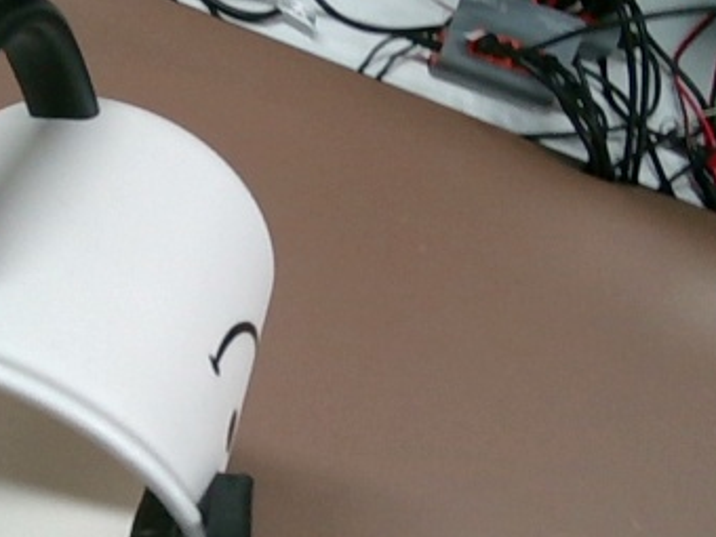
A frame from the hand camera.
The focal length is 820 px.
Between point [274, 531] and point [664, 150], the one more in the foreground is point [274, 531].
A string stretched from point [249, 106] to point [274, 531] would measure 27 centimeters.
Point [422, 287] sits 54 centimeters from the camera.
The distance from the camera to point [319, 262] is 52 centimeters.
